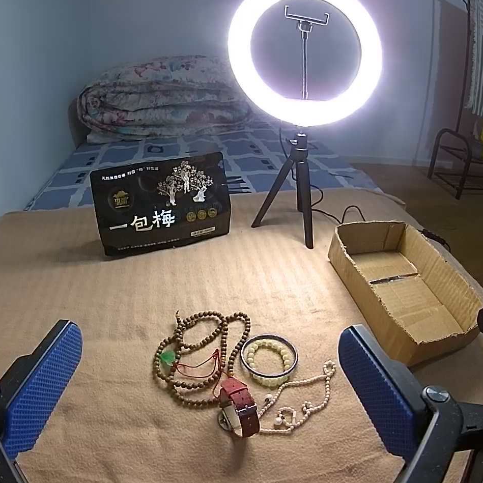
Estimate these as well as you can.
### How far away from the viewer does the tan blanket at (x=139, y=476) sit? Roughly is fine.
24 centimetres.

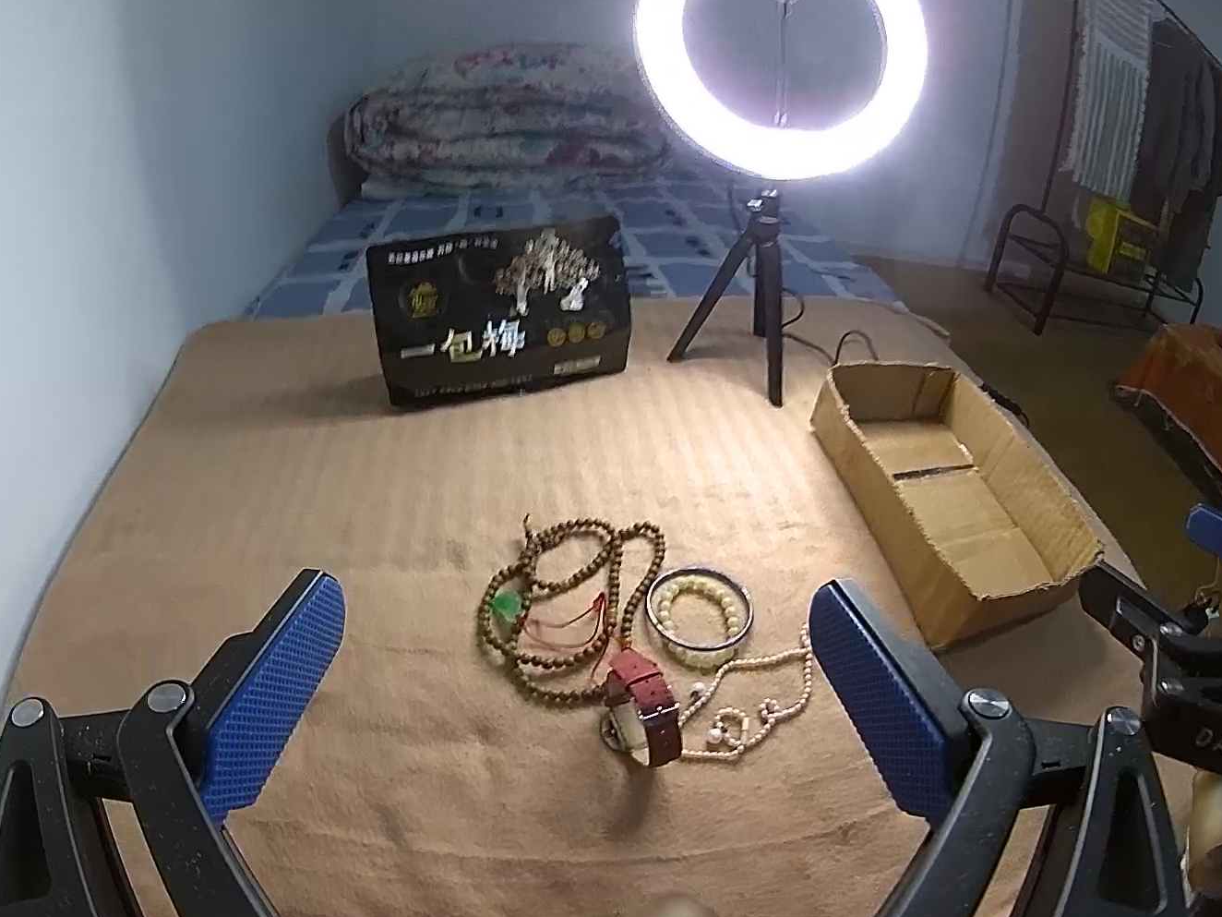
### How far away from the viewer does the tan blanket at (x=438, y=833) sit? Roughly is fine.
23 centimetres.

